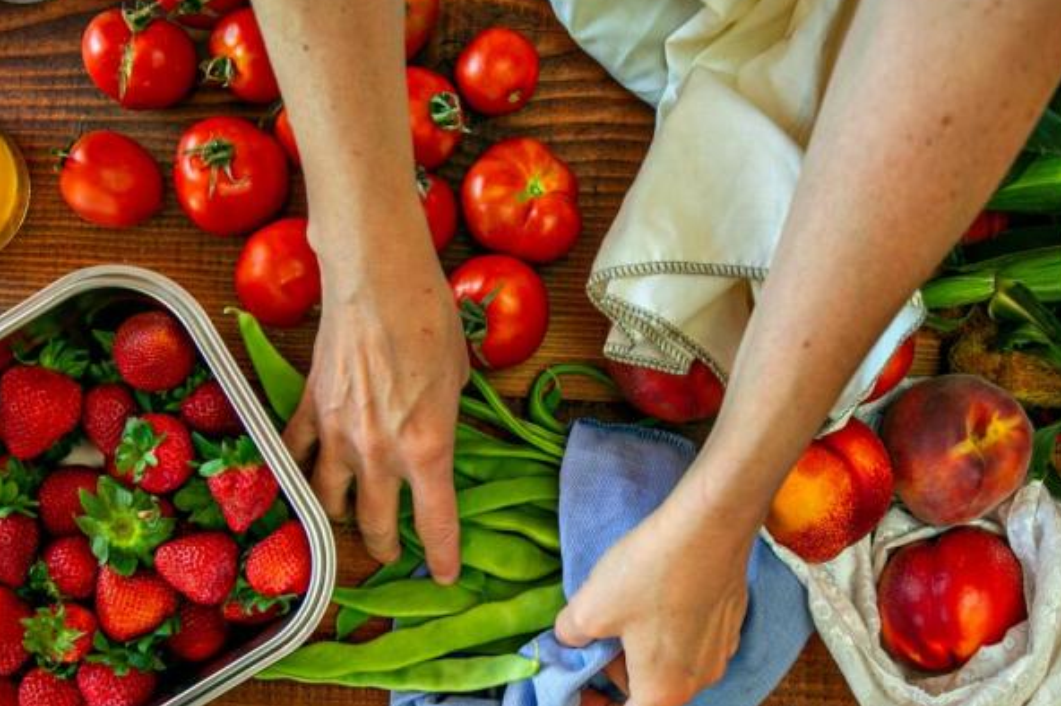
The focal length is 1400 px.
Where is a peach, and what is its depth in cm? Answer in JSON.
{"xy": [948, 597], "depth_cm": 74.1}
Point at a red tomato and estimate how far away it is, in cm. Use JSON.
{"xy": [522, 201], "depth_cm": 71.6}
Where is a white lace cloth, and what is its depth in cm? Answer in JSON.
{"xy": [1018, 671], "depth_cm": 72.7}
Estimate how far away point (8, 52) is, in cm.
75.0
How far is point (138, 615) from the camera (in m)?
0.66
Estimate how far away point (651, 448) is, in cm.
73.3
